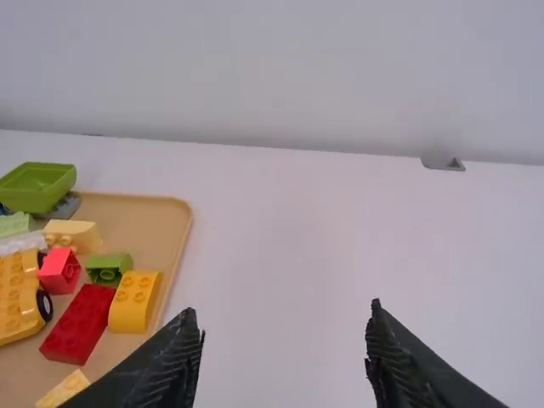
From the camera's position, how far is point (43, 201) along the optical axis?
364 mm

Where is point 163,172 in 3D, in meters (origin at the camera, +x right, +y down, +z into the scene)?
(-0.164, -0.050, 0.468)

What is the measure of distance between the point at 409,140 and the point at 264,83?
25.4cm

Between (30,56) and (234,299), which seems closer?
(234,299)

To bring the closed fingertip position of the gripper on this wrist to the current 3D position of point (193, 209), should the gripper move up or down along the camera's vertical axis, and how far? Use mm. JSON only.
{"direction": "up", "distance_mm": 32}

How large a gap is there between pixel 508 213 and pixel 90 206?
1.781 feet

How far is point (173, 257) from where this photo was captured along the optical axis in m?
0.357

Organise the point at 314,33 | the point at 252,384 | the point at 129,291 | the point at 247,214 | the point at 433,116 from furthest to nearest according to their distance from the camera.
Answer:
the point at 433,116 → the point at 314,33 → the point at 247,214 → the point at 129,291 → the point at 252,384

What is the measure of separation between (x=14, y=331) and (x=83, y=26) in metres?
0.399

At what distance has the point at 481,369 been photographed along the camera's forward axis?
0.287 metres

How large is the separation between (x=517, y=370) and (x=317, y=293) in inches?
7.27

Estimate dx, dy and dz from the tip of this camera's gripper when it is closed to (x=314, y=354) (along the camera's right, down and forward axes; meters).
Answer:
(0.030, 0.094, 0.193)

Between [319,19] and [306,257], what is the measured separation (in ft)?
1.034

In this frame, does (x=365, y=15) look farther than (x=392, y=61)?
No

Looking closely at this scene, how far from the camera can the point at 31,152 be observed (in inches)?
19.20

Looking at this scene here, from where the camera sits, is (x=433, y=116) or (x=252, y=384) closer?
(x=252, y=384)

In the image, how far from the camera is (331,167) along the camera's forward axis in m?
0.502

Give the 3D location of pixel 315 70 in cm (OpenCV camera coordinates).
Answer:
(5.3, -19.9, 48.1)

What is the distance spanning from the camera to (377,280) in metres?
0.351

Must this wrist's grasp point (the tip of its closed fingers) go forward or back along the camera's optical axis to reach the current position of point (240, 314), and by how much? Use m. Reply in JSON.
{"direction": "forward", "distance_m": 0.217}

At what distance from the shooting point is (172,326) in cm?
7.9

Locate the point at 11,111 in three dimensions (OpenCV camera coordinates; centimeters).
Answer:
(-43.7, -15.6, 53.6)

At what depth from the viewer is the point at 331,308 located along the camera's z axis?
32.3 cm

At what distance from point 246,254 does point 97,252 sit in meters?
0.162

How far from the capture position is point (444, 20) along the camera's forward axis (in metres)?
0.435

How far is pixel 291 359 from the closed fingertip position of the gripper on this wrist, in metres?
0.213

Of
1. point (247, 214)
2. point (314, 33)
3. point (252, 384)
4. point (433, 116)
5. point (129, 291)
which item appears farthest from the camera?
point (433, 116)
